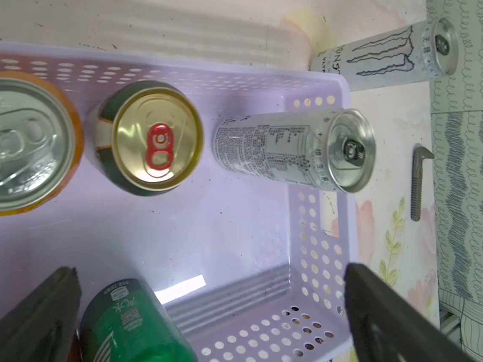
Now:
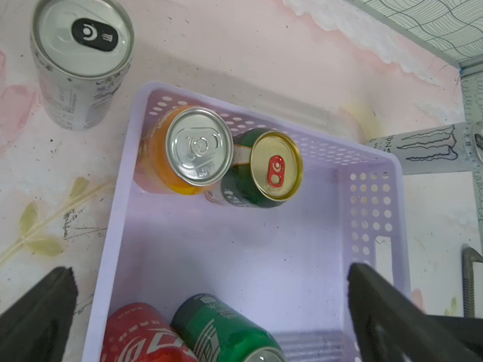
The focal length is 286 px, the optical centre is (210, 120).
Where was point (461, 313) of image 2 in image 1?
[408, 210]
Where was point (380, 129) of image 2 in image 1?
[331, 37]
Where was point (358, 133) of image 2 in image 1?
[304, 47]
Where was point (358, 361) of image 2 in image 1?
[305, 291]
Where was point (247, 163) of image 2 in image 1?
[109, 146]
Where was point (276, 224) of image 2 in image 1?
[208, 177]
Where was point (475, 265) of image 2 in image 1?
[424, 162]
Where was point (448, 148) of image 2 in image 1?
[403, 57]
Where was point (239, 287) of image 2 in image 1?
[167, 257]
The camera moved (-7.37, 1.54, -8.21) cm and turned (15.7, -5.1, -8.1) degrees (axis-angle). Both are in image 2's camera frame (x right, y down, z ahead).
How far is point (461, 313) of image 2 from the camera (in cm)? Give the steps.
Same point in image 1: (408, 210)
Lens distortion: small, but non-square pixels can throw off triangulation
Depth by eye ~ 49.4 cm
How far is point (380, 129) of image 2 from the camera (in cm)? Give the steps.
Same point in image 1: (331, 37)
Lens distortion: small
Corrected for the turn = (331, 37) rotated by (-15.7, 5.1, 8.1) degrees = (363, 135)
Disparity in x = 363 - 380 = -17 px
Pixels from centre = 363 - 210 = 153 px
Depth = (focal length * move right - pixels from centre * move ahead) / disparity = (286 * (-7.37) - 153 * (-8.21)) / (-17) = (-2107.82 - (-1256.13)) / (-17) = -851.69 / (-17) = 50.1 cm
